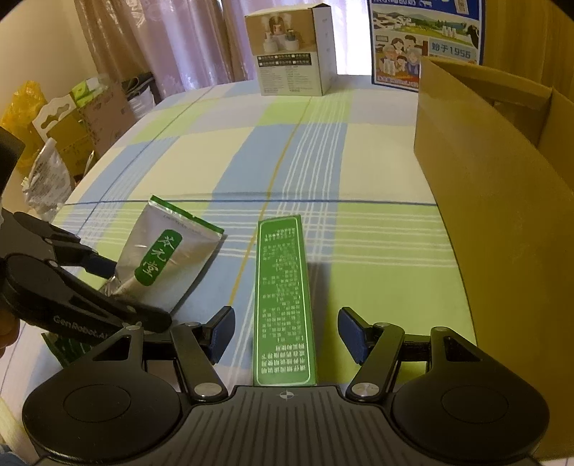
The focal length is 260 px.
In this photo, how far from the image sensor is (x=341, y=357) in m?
0.171

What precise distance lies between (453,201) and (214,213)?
23.8 cm

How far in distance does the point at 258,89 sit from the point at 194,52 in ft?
3.506

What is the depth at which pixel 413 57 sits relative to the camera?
37.6 centimetres

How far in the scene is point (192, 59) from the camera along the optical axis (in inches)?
46.50

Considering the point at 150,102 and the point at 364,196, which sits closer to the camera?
the point at 364,196

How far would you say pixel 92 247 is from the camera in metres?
0.289

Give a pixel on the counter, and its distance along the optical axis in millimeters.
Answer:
[376,251], 222 millimeters

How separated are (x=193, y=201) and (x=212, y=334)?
9.38 inches

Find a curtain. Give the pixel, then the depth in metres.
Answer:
(172, 39), 1.079 metres

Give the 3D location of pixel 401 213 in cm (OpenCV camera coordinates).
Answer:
(11.3, -3.5, 24.4)

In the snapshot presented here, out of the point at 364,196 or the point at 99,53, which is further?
the point at 99,53

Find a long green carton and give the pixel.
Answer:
(283,297)

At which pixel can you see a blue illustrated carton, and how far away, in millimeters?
[423, 39], 334 millimeters

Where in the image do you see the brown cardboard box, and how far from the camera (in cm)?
(501, 186), 11.6 cm

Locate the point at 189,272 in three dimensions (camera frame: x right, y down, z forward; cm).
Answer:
(-8.2, 2.1, 22.1)

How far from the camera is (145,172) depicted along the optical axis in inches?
14.87

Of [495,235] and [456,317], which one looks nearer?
[495,235]

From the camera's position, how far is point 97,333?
11.5 centimetres

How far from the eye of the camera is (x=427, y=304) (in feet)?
0.599

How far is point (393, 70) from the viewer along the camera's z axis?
42.1 cm

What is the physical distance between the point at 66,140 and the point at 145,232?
1153 mm

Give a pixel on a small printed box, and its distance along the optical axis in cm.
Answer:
(293,53), 39.3 cm
